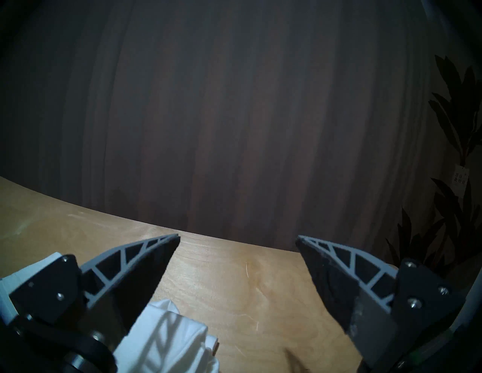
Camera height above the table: 20 centimetres
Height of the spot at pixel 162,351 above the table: 7 centimetres
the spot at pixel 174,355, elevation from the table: 8 centimetres
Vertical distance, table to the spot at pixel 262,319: 0 centimetres
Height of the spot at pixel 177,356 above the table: 8 centimetres
